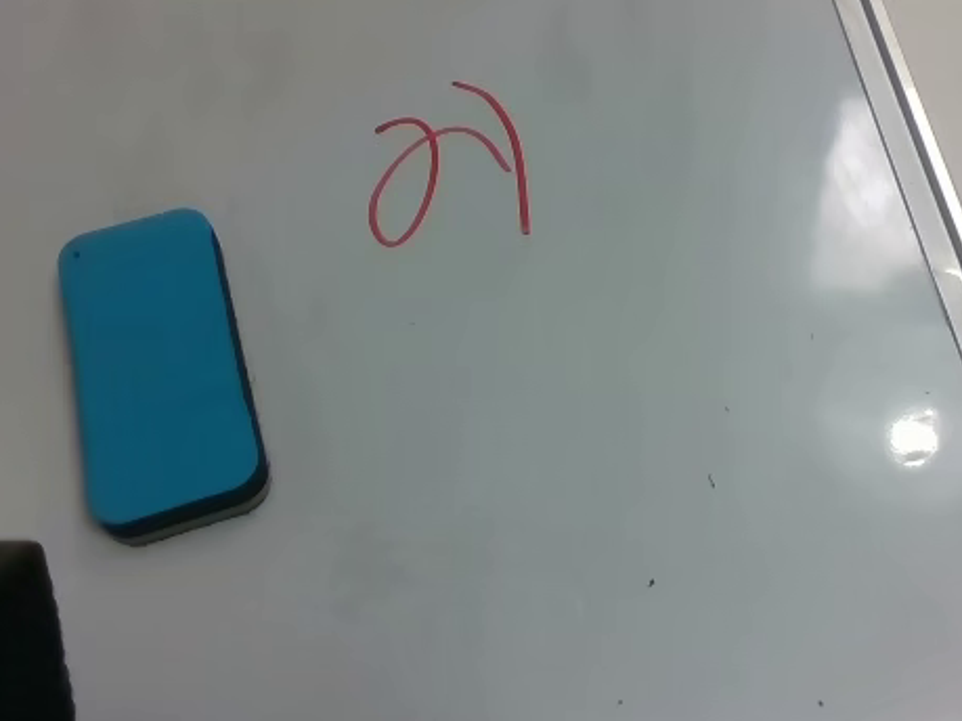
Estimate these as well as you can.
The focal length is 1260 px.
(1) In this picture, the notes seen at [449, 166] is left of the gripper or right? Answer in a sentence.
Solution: Pretty sure it's left.
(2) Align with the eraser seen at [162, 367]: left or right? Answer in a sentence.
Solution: The answer is left.
